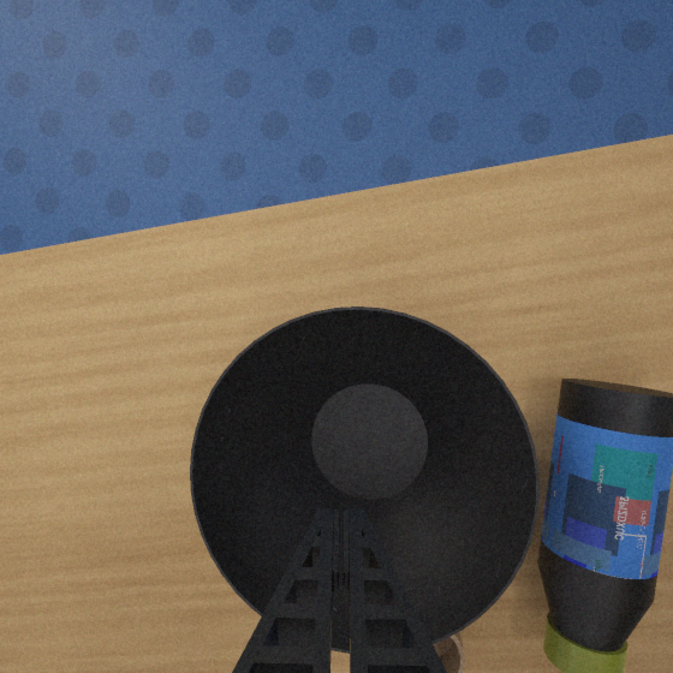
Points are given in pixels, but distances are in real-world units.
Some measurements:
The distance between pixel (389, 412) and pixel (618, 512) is 9.8 cm.
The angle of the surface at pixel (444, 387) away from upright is 34°.
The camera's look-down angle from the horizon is 82°.
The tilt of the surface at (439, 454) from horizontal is 50°.
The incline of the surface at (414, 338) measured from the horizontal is 64°.
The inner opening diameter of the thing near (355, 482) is 12.3 cm.
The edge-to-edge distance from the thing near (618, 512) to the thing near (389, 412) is 2.7 cm.
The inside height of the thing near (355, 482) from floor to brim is 6.0 cm.
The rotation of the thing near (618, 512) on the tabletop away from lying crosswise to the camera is 84°.
